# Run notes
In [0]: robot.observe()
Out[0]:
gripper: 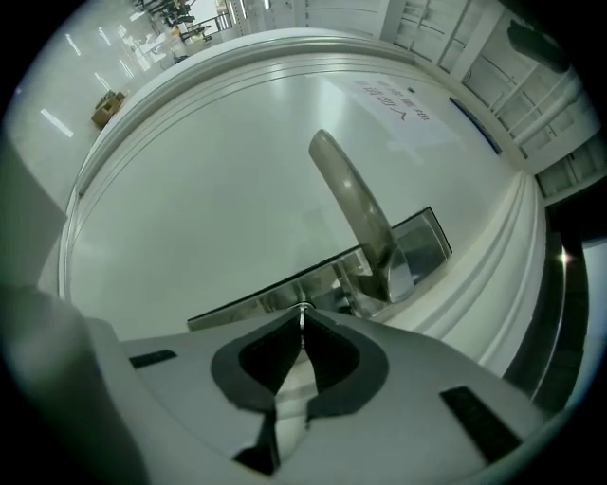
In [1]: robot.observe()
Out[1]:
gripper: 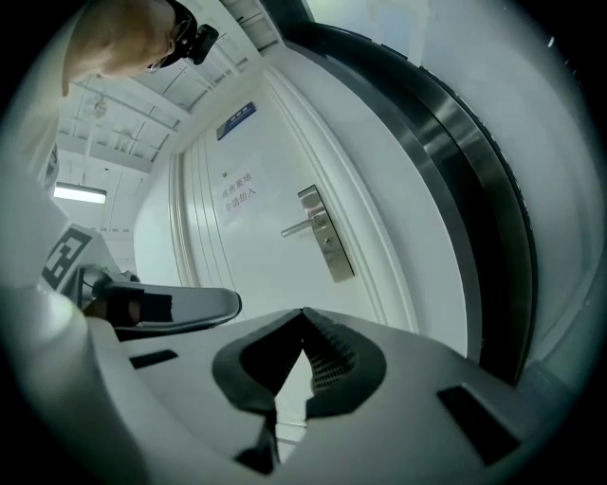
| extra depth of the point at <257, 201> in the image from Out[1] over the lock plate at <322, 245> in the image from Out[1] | 4 inches. |
